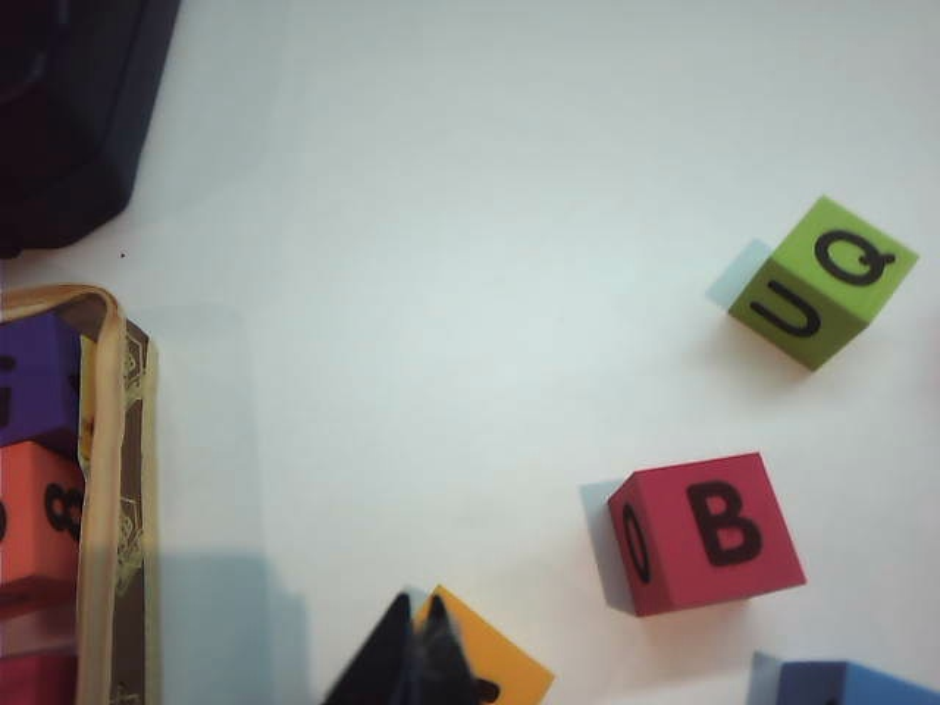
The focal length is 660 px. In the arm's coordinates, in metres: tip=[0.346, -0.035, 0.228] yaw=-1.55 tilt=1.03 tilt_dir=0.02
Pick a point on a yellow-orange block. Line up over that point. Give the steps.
Yellow-orange block: at (514, 679)
Where the gripper would land: (454, 699)
Offset right in the picture ~ 0.021 m
Offset up in the picture ~ 0.004 m
Picture right, in the arm's axes = (cos(yaw), sin(yaw)) = (cos(-1.55), sin(-1.55)) = (0.021, -1.000)
Picture up, in the arm's axes = (-sin(yaw), cos(yaw)) = (1.000, 0.021)
Move = offset right * picture right + offset up * picture up = 0.021 * (0.021, -1.000) + 0.004 * (1.000, 0.021) = (0.004, -0.021) m
Target = tip + move = (0.346, -0.035) + (0.004, -0.021) = (0.350, -0.056) m
Length of the move = sqrt(0.004**2 + (-0.021)**2) = 0.021 m
Lined up before moving (within 0.02 m)? 0.021 >= 0.02, so no
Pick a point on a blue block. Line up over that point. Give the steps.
Blue block: at (808, 682)
Where the gripper would land: (454, 699)
Offset right in the picture ~ 0.131 m
Offset up in the picture ~ 0.006 m
Picture right, in the arm's axes = (cos(yaw), sin(yaw)) = (cos(-1.55), sin(-1.55)) = (0.021, -1.000)
Picture up, in the arm's axes = (-sin(yaw), cos(yaw)) = (1.000, 0.021)
Move = offset right * picture right + offset up * picture up = 0.131 * (0.021, -1.000) + 0.006 * (1.000, 0.021) = (0.009, -0.131) m
Target = tip + move = (0.346, -0.035) + (0.009, -0.131) = (0.355, -0.166) m
Length of the move = sqrt(0.009**2 + (-0.131)**2) = 0.131 m
Lined up before moving (within 0.02 m)? 0.131 >= 0.02, so no
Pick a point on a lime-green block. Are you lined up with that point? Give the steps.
Lime-green block: at (779, 307)
Where the gripper would land: (454, 699)
Offset right in the picture ~ 0.148 m
Offset up in the picture ~ 0.165 m
Picture right, in the arm's axes = (cos(yaw), sin(yaw)) = (cos(-1.55), sin(-1.55)) = (0.021, -1.000)
Picture up, in the arm's axes = (-sin(yaw), cos(yaw)) = (1.000, 0.021)
Move = offset right * picture right + offset up * picture up = 0.148 * (0.021, -1.000) + 0.165 * (1.000, 0.021) = (0.168, -0.145) m
Target = tip + move = (0.346, -0.035) + (0.168, -0.145) = (0.514, -0.180) m
Length of the move = sqrt(0.168**2 + (-0.145)**2) = 0.222 m
Lined up (within 0.02 m)? 0.222 >= 0.02, so no
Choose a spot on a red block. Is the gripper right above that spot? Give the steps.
Red block: at (40, 679)
Where the gripper would land: (454, 699)
Offset right in the picture ~ -0.131 m
Offset up in the picture ~ -0.001 m
Picture right, in the arm's axes = (cos(yaw), sin(yaw)) = (cos(-1.55), sin(-1.55)) = (0.021, -1.000)
Picture up, in the arm's axes = (-sin(yaw), cos(yaw)) = (1.000, 0.021)
Move = offset right * picture right + offset up * picture up = -0.131 * (0.021, -1.000) + (-0.001) * (1.000, 0.021) = (-0.004, 0.131) m
Target = tip + move = (0.346, -0.035) + (-0.004, 0.131) = (0.342, 0.096) m
Length of the move = sqrt((-0.004)**2 + 0.131**2) = 0.131 m
Lined up (within 0.02 m)? 0.131 >= 0.02, so no
